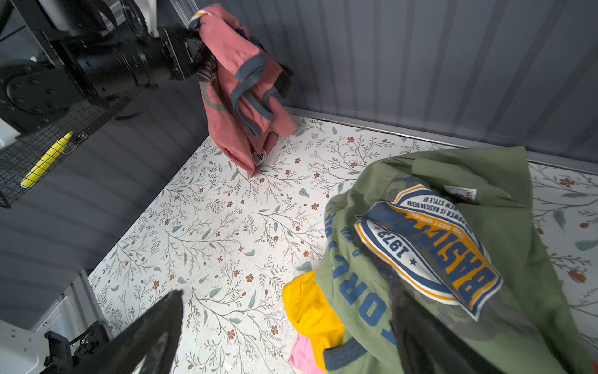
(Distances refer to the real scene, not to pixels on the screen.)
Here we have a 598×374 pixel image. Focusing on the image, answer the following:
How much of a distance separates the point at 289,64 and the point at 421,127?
14.76 inches

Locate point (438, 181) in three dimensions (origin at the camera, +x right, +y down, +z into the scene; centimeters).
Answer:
(23.1, -0.2, 32.1)

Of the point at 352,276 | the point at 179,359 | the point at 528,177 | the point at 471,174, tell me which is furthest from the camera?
the point at 179,359

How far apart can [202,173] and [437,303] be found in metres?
0.639

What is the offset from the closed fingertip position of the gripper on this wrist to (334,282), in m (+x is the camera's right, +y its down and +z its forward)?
(0.051, 0.050, 0.132)

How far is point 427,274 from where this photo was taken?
21.2cm

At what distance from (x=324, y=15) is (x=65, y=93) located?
0.443 m

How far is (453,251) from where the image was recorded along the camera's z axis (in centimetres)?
21.8

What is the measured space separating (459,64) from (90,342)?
3.042 feet

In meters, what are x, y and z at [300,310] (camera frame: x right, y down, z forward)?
(0.016, 0.164, 0.286)

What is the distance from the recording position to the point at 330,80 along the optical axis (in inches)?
21.61

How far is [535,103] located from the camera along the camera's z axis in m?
0.345

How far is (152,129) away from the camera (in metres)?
0.659

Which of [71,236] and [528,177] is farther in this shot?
[71,236]

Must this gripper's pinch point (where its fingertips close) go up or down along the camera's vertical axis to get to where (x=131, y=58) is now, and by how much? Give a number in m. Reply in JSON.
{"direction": "up", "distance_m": 0.208}

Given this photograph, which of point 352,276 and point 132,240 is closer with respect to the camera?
point 352,276

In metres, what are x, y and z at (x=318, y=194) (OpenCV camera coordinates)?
(0.071, 0.026, 0.488)

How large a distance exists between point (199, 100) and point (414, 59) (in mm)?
661

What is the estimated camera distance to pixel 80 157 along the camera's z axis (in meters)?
0.545

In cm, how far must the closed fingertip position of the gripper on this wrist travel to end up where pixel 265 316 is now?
35.2

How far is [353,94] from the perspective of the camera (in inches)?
21.29

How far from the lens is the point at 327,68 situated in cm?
52.6

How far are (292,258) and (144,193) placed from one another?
56.3 centimetres

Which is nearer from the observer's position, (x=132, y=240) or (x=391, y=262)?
(x=391, y=262)

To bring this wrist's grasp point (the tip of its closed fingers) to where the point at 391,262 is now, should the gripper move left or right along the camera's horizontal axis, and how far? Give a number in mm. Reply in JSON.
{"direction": "right", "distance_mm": 114}

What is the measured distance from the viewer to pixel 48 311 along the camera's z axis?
23.05 inches

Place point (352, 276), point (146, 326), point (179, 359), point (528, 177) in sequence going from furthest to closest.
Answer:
point (179, 359), point (528, 177), point (352, 276), point (146, 326)
